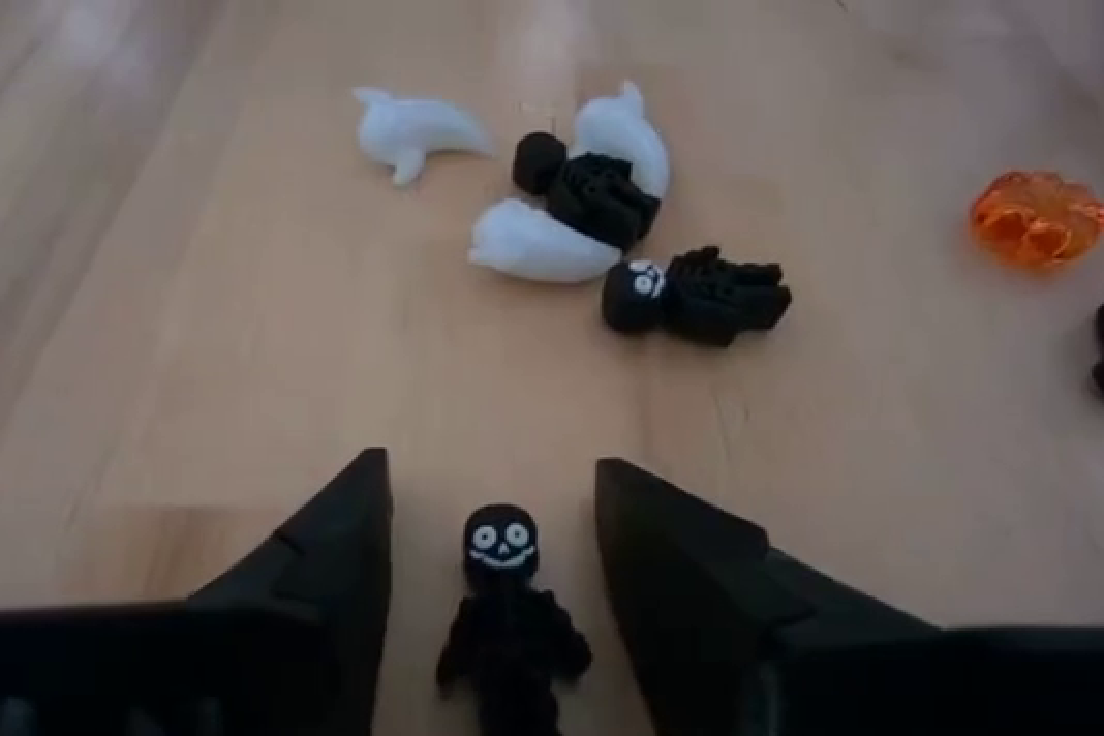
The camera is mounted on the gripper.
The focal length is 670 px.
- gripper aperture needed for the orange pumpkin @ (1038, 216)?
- Probably around 2.1 centimeters.
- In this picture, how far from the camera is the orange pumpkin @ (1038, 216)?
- The depth is 12.7 centimeters.
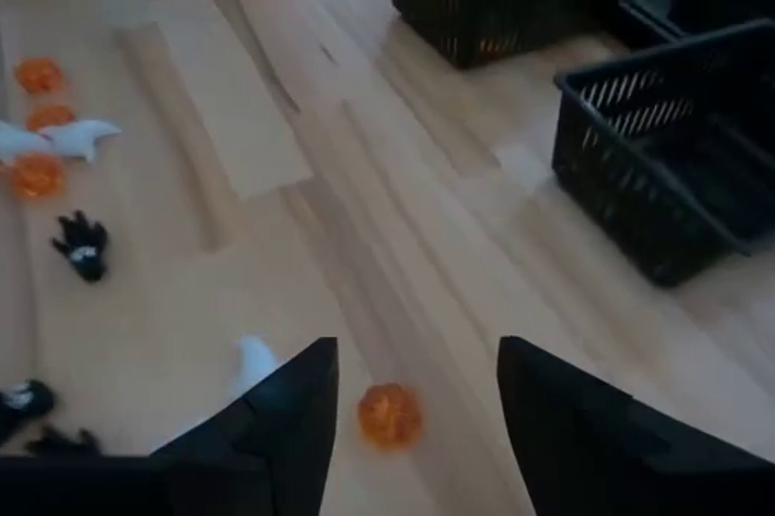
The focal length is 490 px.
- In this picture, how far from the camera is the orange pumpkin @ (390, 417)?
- The depth is 17.9 centimeters.
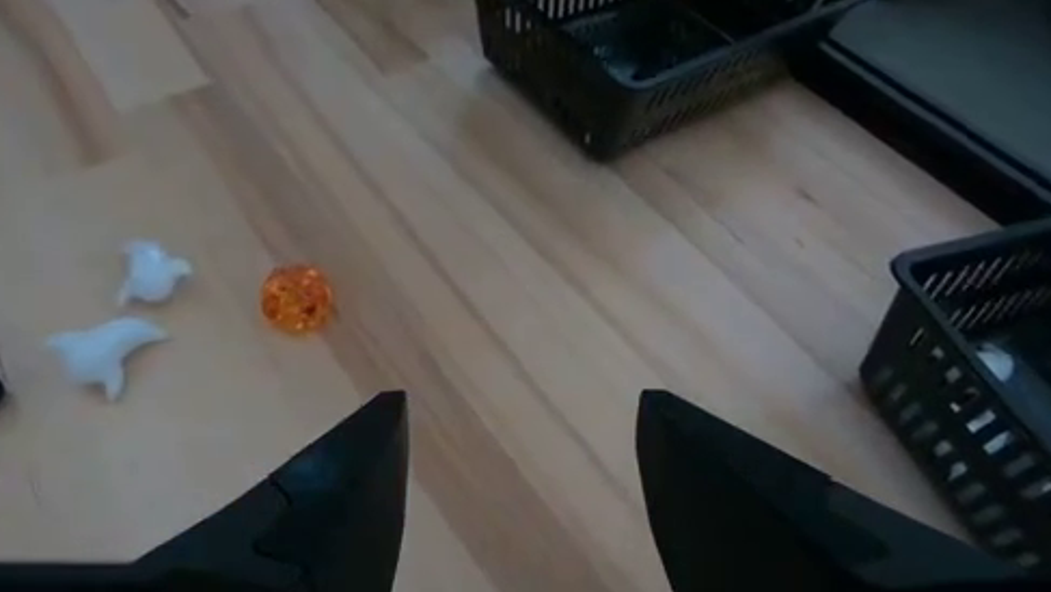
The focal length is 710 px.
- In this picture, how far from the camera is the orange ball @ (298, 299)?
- The depth is 24.0 centimeters.
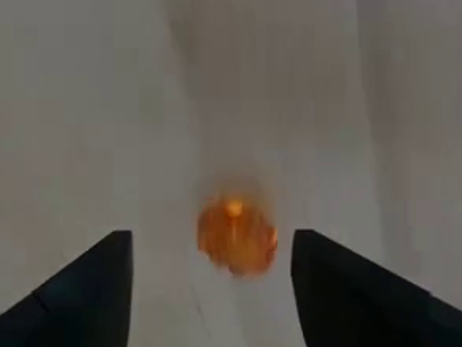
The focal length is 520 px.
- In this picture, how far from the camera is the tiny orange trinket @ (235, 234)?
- The depth is 14.7 centimeters.
